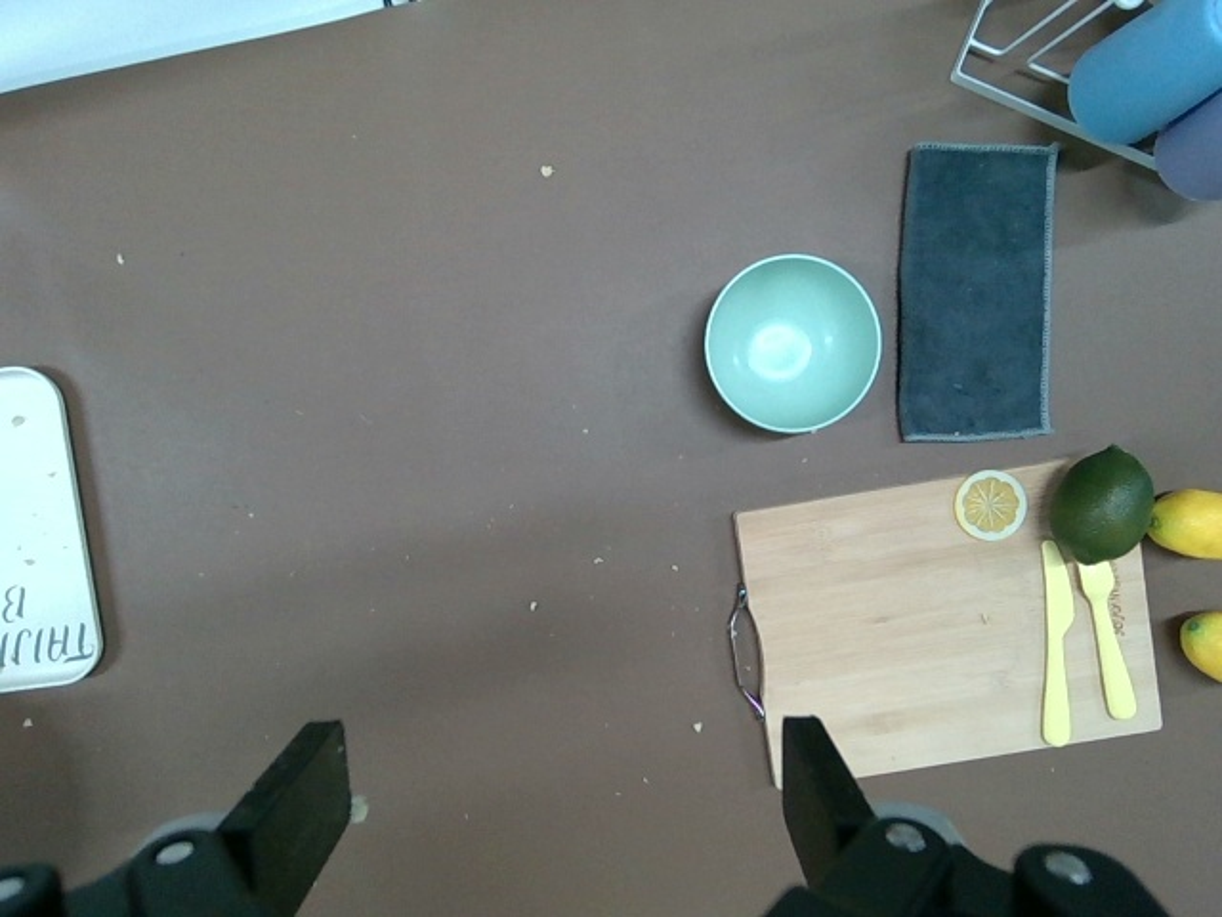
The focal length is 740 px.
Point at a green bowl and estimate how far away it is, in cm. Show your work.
Location: (791, 335)
Endpoints: (730, 281), (855, 405)
Apparent size = √((855 − 730)² + (405 − 281)²) = 176 px
True size ≈ 13.4 cm
Depth = focal length × true size / apparent size = 740 × 13.4 / 176 = 56.3 cm
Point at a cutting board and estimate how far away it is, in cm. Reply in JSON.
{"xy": [898, 621], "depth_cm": 60.5}
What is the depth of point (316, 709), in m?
0.622
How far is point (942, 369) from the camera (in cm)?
60.1
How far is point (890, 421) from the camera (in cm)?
60.7
